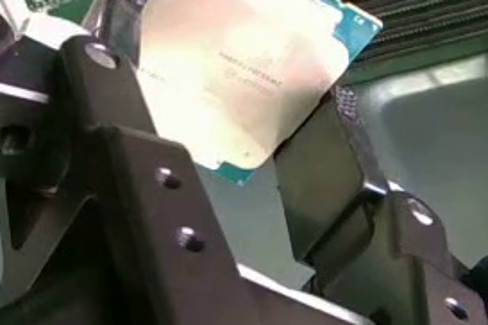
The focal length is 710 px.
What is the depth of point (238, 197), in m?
0.251
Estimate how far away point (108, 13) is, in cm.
13.5
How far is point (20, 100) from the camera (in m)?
0.107
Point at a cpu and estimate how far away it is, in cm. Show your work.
Position in the image: (251, 66)
Edges: (142, 7), (314, 106)
Size in the image = sqrt((314 - 142)^2 + (106 - 7)^2) = 198 px
True size ≈ 4.4 cm
Distance = focal length * true size / size in the image = 710 * 4.4 / 198 = 15.8 cm
